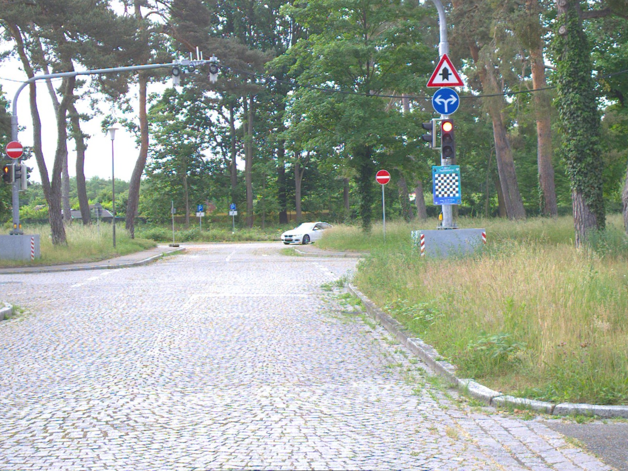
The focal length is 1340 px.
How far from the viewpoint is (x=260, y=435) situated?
9.29m

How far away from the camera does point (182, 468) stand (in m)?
8.14

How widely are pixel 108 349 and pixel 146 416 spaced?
5.55m

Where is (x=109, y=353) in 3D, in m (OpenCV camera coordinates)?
(-2.30, 1.32, 15.07)

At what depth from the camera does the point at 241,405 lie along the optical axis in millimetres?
10618

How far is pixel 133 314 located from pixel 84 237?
3455 centimetres

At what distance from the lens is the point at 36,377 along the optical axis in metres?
13.2

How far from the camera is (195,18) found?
76.2m

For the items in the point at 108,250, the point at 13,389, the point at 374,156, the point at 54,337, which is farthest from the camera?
the point at 374,156

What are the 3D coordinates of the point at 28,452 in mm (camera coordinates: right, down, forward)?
(-1872, 1412, 8773)

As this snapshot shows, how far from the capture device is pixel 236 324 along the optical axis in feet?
61.9

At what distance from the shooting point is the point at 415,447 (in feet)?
28.9

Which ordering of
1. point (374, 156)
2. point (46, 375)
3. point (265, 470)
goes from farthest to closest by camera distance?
point (374, 156)
point (46, 375)
point (265, 470)

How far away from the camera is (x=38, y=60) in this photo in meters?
46.9

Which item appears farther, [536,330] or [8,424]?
[536,330]

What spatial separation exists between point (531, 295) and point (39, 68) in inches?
1380

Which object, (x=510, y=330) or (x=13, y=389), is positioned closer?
(x=13, y=389)

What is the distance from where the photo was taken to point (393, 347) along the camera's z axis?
645 inches

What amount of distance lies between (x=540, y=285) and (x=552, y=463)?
613 cm

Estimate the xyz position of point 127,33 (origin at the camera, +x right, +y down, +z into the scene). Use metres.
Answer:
(-7.01, -7.53, 50.33)

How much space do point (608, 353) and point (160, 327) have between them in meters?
8.42

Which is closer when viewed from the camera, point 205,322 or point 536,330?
point 536,330

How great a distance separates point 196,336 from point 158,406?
631 centimetres
